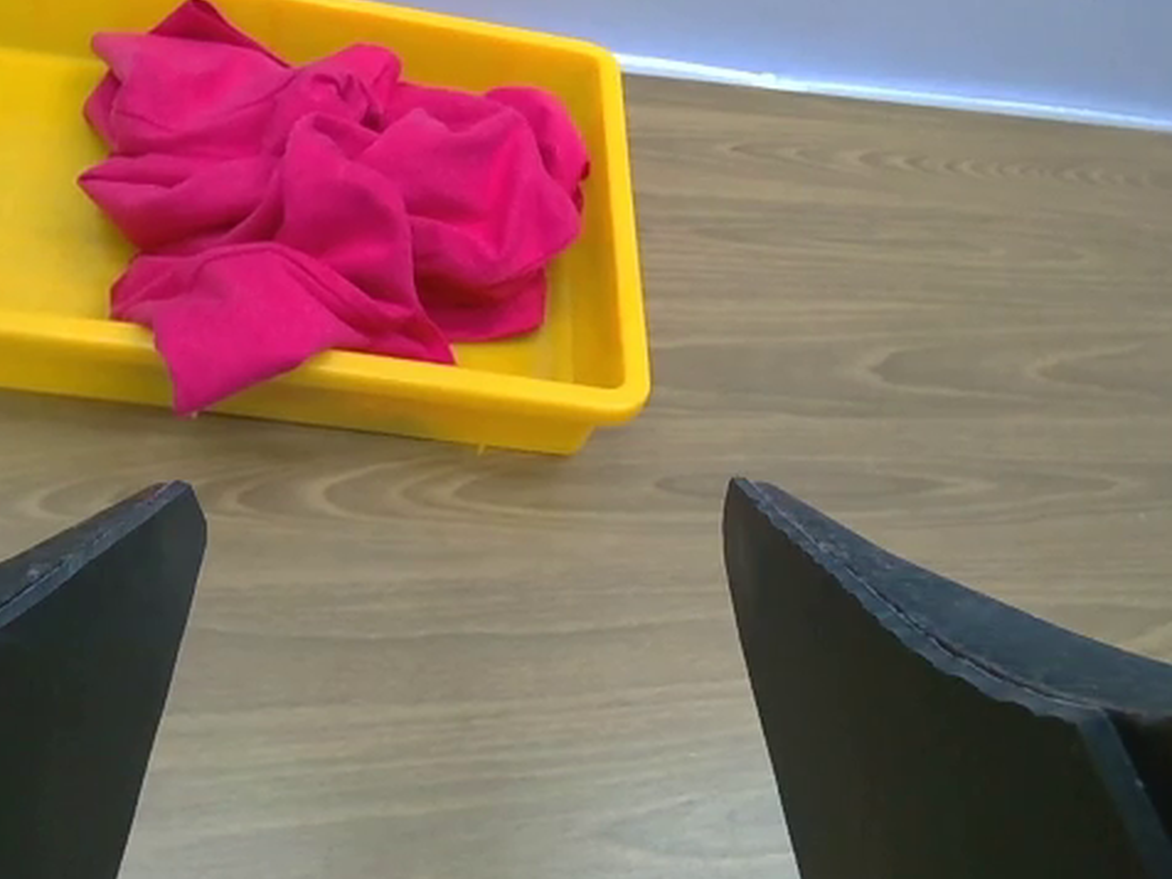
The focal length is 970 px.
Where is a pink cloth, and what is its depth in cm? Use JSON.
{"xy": [331, 203], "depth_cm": 38.3}
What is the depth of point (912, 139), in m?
0.65
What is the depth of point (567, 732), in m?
0.37
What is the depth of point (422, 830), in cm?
34.4
